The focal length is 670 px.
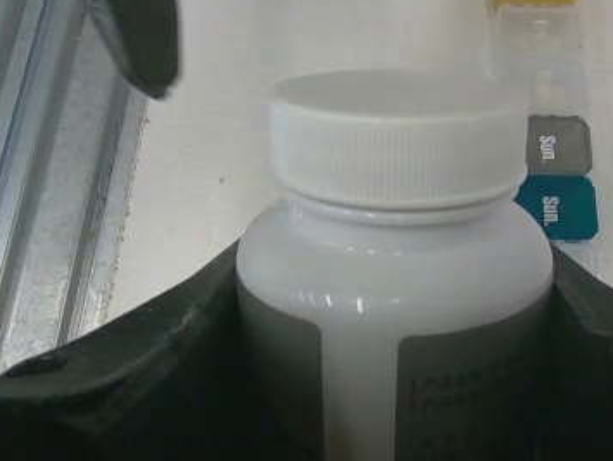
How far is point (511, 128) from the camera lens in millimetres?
89

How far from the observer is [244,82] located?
0.326m

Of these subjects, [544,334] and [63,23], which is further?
[63,23]

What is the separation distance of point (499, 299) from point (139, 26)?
76 mm

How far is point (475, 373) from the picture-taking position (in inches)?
3.61

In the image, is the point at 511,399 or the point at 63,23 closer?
the point at 511,399

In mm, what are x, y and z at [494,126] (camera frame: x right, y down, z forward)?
(25, -14, 86)

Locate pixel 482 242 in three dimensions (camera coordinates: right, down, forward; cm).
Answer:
(2.4, 0.2, 9.1)

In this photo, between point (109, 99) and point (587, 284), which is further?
point (109, 99)

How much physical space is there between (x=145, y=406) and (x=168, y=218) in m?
0.245

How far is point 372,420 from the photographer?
0.093m

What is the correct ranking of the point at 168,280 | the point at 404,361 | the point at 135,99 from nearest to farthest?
1. the point at 404,361
2. the point at 168,280
3. the point at 135,99

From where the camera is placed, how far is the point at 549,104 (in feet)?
0.944

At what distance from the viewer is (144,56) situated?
119 mm

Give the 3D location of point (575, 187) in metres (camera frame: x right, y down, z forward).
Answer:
(0.115, -0.018, 0.276)

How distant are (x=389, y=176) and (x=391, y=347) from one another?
2.2 centimetres

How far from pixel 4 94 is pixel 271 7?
0.135 meters

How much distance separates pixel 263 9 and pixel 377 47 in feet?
0.201

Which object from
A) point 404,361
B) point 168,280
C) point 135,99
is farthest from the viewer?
point 135,99

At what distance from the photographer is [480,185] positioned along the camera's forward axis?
0.286 feet

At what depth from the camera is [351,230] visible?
0.091 metres

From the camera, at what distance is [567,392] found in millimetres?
90
